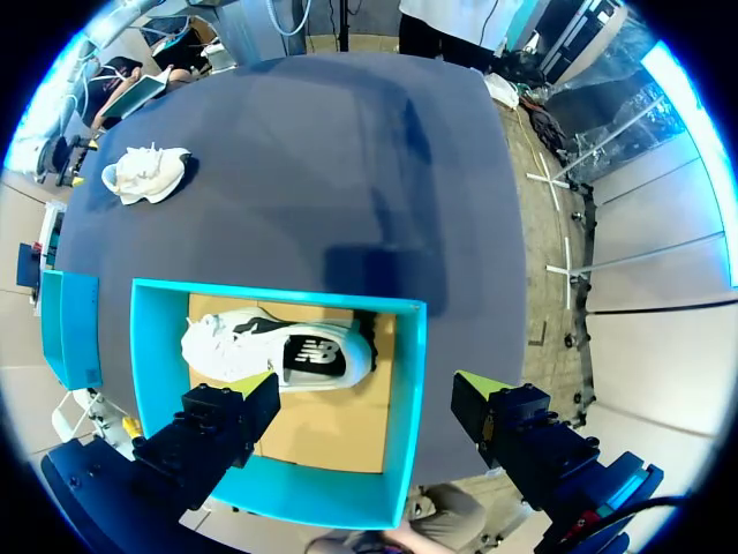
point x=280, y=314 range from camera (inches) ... 14
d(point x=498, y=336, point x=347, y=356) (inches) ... 11
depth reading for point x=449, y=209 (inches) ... 15
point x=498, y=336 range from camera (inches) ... 14
